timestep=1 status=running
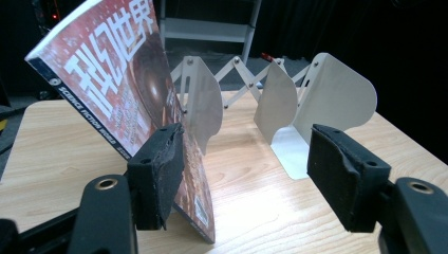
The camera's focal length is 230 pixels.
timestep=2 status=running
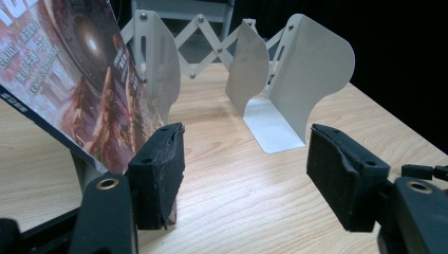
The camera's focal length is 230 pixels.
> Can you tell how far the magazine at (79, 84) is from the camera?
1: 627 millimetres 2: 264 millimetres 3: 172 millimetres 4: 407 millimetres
3
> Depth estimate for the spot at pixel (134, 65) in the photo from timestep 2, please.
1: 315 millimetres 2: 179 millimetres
1
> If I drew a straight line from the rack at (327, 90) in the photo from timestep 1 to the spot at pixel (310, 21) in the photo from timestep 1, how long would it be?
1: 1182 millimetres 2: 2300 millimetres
2
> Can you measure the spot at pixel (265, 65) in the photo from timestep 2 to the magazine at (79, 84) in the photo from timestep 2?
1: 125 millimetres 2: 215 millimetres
2
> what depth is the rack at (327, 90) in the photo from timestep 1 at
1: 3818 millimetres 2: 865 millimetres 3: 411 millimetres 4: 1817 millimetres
3
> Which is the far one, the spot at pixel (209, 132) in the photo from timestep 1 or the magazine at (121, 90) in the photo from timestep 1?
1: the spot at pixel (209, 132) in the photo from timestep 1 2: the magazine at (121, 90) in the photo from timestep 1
1
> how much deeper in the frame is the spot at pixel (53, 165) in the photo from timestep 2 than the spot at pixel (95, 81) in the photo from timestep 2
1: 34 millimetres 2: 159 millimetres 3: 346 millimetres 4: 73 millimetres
4
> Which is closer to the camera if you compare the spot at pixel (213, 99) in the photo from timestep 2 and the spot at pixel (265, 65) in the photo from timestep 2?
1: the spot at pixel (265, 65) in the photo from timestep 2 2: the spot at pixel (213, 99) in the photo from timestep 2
1
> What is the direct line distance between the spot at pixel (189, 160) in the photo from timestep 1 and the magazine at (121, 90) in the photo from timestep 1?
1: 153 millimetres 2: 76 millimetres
1
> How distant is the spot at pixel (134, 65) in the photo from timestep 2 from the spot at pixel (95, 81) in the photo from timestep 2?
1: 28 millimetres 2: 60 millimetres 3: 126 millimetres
3
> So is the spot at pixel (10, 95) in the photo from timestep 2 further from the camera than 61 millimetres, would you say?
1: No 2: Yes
2
